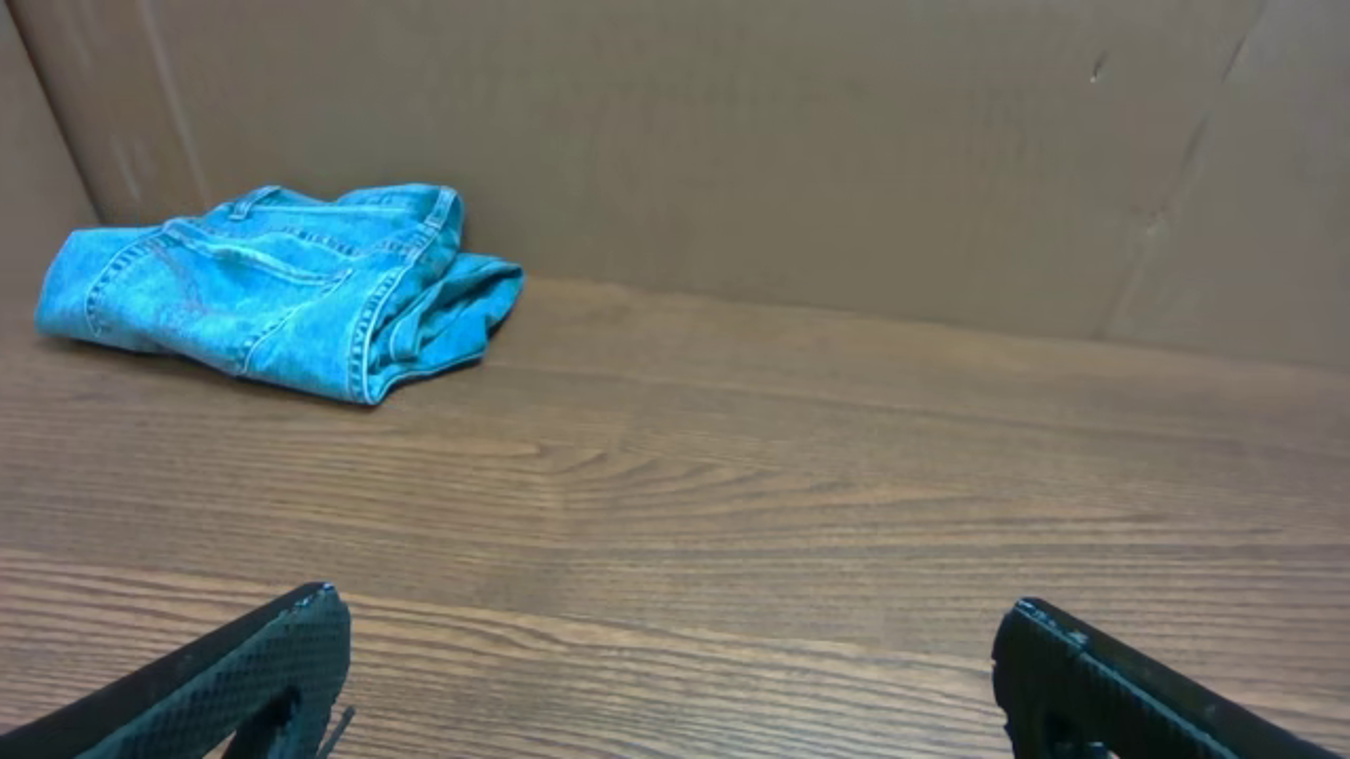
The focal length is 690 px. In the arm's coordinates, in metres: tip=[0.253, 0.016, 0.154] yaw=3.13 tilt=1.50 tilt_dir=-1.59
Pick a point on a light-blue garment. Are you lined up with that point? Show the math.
Light-blue garment: at (321, 296)
Spot straight below the gripper: below the image
Offset right in the image ≈ -0.219 m
Offset up in the image ≈ 0.342 m
Image right, in the arm's axes = (cos(yaw), sin(yaw)) = (cos(3.13), sin(3.13)) = (-1.000, 0.012)
Image up, in the arm's axes = (-sin(yaw), cos(yaw)) = (-0.012, -1.000)
Move = offset right × image right + offset up × image up = -0.219 × (-1.000, 0.012) + 0.342 × (-0.012, -1.000) = (0.215, -0.345) m
New position = tip + move = (0.253, 0.016) + (0.215, -0.345) = (0.468, -0.329) m
Length of the move = √(0.215² + (-0.345)²) = 0.407 m
Lined up (within 0.02 m)? 0.407 ≥ 0.02, so no
